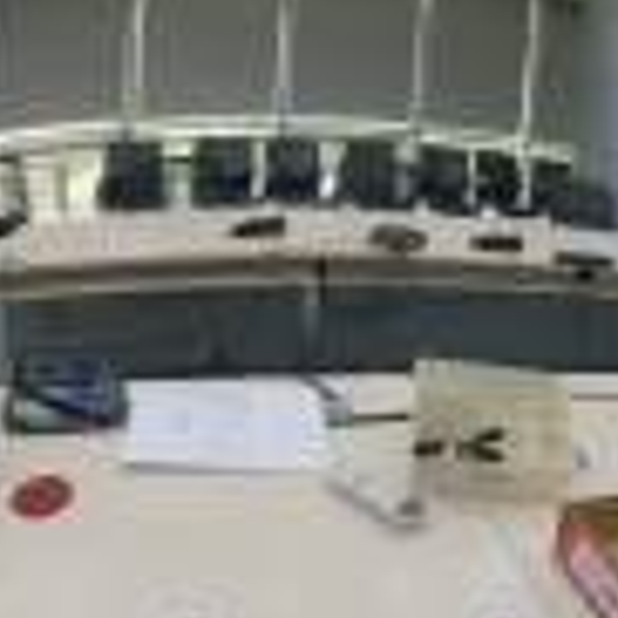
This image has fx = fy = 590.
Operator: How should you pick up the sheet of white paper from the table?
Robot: Slide it gently to the table's edge and pinch it lightly there so it doesn't crease or tear.
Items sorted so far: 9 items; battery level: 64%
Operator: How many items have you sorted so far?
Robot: 9 items
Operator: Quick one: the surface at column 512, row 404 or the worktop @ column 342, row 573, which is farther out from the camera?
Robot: The surface at column 512, row 404.
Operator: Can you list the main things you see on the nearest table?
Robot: Red disc, white paper, dark desk device with a blue screen, pale remote-like object, tan box, red-orange box
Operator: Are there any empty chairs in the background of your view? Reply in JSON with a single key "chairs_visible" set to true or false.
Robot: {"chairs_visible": true}
